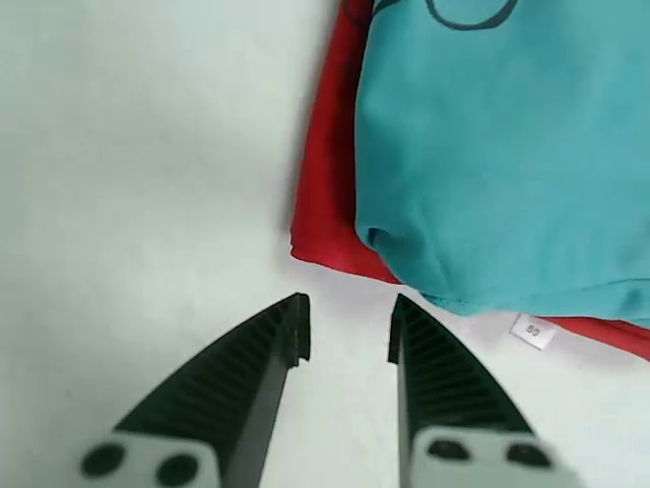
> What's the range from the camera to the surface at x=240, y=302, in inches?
Approx. 7.4 in.
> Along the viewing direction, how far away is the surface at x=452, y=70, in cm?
Approx. 12.7 cm.
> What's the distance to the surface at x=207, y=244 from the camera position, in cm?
Approx. 18.3 cm.
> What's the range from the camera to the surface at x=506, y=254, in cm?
Approx. 13.7 cm.
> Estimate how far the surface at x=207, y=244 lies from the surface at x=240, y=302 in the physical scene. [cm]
Approx. 2.7 cm.
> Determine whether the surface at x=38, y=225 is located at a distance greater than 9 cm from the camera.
Yes.
